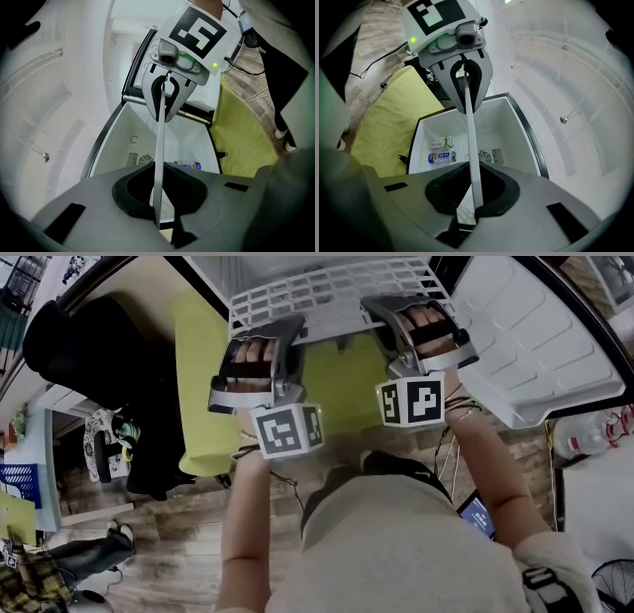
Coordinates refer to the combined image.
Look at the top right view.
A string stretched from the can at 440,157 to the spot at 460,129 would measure 18.2 centimeters.
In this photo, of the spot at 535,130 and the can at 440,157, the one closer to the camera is the can at 440,157.
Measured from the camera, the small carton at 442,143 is 34.4 centimeters away.
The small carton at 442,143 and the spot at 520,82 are 396.3 centimeters apart.
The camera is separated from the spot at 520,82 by 286.4 centimeters.
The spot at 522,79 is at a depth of 273.1 centimeters.
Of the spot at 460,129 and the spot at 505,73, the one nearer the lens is the spot at 460,129.
